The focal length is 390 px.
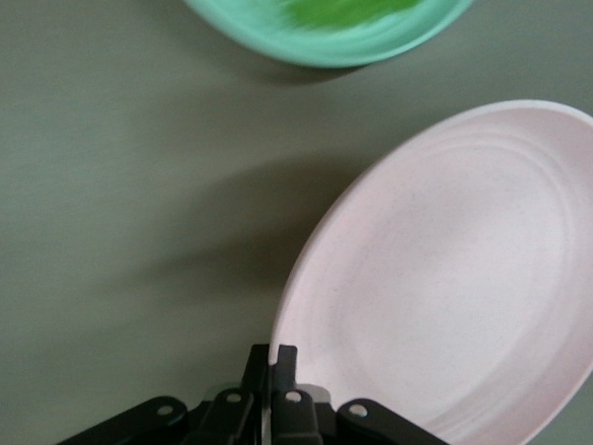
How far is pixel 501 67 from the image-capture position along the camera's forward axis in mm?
237

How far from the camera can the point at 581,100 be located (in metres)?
0.255

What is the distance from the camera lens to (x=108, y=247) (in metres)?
0.207

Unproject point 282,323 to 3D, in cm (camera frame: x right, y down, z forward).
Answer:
(-0.5, 3.8, 14.5)

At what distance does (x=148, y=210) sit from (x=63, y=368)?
0.102 m

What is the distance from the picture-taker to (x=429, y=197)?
6.07 inches

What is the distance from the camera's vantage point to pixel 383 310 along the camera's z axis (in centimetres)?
17.0

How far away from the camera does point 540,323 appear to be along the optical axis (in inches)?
7.66

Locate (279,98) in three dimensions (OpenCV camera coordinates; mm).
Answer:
(-9, -66, 212)

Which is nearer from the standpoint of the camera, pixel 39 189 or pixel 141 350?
pixel 39 189

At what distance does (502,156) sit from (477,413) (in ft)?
0.441

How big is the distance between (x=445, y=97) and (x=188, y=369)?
8.78 inches

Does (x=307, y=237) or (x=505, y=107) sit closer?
(x=505, y=107)

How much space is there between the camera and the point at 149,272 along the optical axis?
215 mm

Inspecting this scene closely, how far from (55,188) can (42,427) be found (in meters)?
0.139

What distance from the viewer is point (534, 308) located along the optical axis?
0.192 m

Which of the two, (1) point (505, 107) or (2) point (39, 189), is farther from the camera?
(2) point (39, 189)

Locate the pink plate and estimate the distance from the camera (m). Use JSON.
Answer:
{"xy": [466, 282], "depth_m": 0.176}
